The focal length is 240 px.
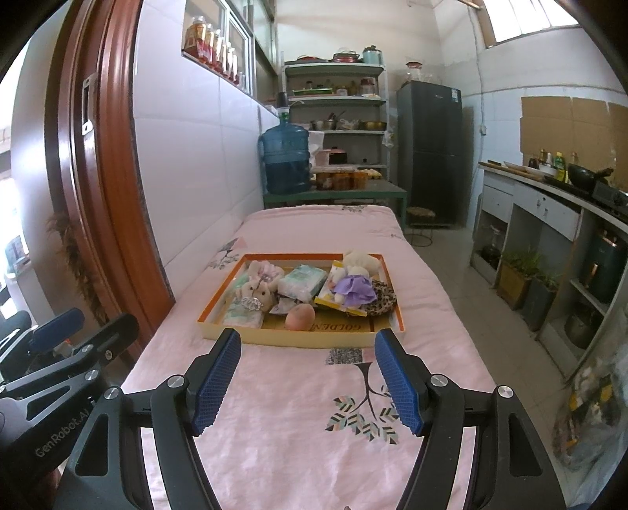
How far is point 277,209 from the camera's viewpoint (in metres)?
0.906

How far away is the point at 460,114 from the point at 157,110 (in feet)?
8.088

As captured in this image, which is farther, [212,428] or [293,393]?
[293,393]

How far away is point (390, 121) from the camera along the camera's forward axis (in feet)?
6.691

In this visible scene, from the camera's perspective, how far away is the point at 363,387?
0.261 meters

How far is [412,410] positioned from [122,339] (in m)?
0.147

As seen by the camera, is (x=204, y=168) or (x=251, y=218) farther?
(x=251, y=218)

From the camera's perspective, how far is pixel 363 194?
4.135ft

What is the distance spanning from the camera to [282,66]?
1.701 m

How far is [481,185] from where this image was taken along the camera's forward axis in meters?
1.867

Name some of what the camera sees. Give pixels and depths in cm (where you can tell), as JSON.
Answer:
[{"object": "tissue pack", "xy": [304, 280], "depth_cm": 36.9}, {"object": "water jug", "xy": [284, 159]}, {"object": "bunny toy", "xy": [257, 292], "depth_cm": 35.5}, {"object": "tray", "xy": [302, 339], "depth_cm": 31.5}, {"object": "peach", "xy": [300, 316], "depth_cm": 33.1}, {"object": "dressed bear", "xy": [355, 284], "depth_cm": 33.7}]

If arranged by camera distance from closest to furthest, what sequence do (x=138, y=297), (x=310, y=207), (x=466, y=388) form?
1. (x=466, y=388)
2. (x=138, y=297)
3. (x=310, y=207)

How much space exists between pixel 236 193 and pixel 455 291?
4.345ft

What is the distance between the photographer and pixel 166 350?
31.7cm

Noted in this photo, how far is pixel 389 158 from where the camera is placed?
85.67 inches

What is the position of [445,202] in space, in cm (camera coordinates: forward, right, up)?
(213.8, 138.1, 67.1)

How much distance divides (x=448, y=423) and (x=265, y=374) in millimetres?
267

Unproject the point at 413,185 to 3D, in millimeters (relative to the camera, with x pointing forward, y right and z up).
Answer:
(2061, 986, 785)
